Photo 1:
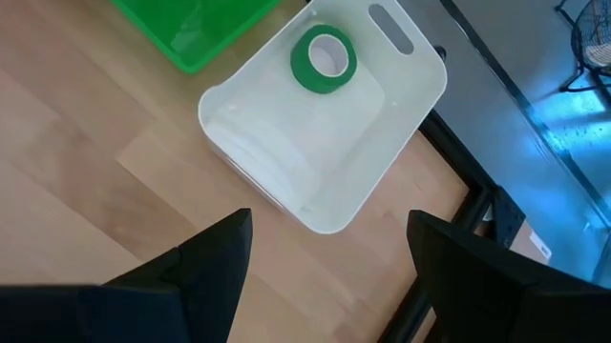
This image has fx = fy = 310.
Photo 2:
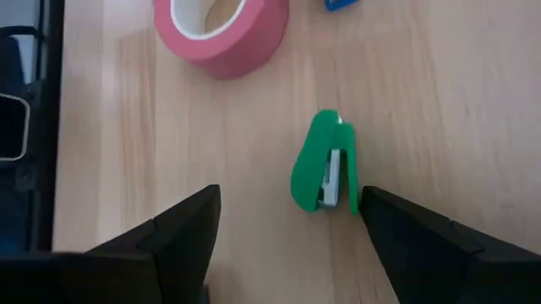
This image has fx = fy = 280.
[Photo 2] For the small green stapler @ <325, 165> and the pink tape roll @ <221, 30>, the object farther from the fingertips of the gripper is the pink tape roll.
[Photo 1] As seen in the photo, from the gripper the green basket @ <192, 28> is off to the left.
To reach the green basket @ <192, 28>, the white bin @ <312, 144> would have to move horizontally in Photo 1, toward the left.
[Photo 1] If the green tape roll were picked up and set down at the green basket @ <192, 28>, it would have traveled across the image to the left.
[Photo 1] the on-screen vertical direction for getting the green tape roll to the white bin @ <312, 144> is down
